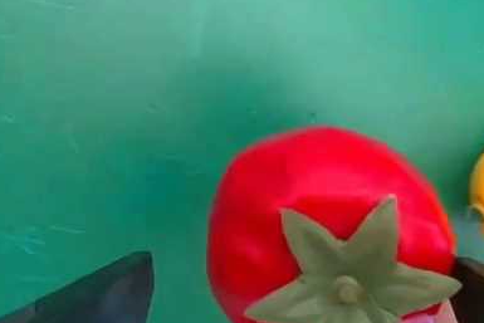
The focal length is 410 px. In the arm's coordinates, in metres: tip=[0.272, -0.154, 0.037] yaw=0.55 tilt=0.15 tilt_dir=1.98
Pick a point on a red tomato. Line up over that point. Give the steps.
Red tomato: pixel (318, 171)
Spot straight below the gripper: (306, 271)
Gap right in the image ≈ 0.000 m
Gap up in the image ≈ 0.029 m
Image right, in the arm's axes = (cos(yaw), sin(yaw)) = (cos(0.55), sin(0.55)) = (0.853, 0.523)
Image up, in the arm's axes = (-sin(yaw), cos(yaw)) = (-0.523, 0.853)
Move = gap right · image right + gap up · image up = 0.000 · (0.853, 0.523) + 0.029 · (-0.523, 0.853) = (-0.015, 0.025) m
Target = tip + move = (0.272, -0.154) + (-0.015, 0.025) = (0.257, -0.129) m
Distance to move = √((-0.015)² + 0.025²) = 0.029 m
Lined up already (within 0.02 m)? 0.029 ≥ 0.02, so no
